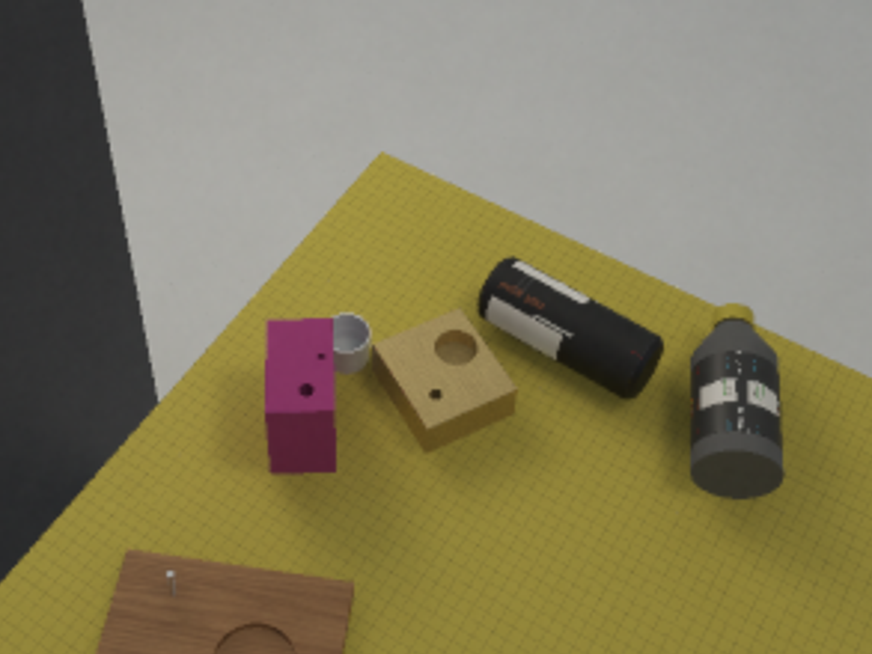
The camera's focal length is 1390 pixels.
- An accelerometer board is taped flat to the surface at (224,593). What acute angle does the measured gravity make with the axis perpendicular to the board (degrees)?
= 0
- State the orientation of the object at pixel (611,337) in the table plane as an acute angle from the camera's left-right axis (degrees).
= 35
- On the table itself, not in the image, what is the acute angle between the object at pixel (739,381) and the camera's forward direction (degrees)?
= 4
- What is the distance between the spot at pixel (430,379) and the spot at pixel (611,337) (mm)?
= 133
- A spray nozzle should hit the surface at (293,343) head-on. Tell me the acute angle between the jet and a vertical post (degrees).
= 0
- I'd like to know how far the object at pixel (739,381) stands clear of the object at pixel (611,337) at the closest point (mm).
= 20
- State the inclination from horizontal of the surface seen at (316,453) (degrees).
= 90
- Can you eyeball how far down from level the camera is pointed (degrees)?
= 53
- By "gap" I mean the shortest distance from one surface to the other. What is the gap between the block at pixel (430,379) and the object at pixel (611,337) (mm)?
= 14
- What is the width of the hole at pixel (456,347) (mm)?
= 32
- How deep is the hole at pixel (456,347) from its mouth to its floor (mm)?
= 15
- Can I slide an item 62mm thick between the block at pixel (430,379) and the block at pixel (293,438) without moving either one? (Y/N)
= N
